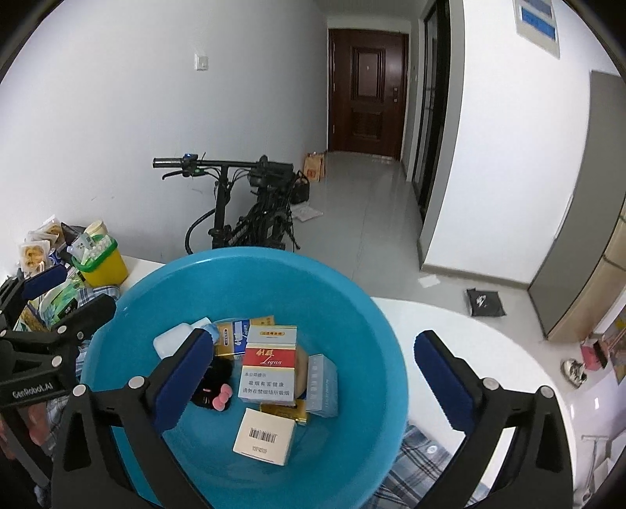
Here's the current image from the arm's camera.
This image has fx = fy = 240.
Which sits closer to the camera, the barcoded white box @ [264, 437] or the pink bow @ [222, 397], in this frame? barcoded white box
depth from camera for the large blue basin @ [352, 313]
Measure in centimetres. 25.2
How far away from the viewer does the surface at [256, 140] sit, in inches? 61.4
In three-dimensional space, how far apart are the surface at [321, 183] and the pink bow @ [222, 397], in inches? 103.0
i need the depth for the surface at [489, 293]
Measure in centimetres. 125.0
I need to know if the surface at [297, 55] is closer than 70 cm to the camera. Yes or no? No.
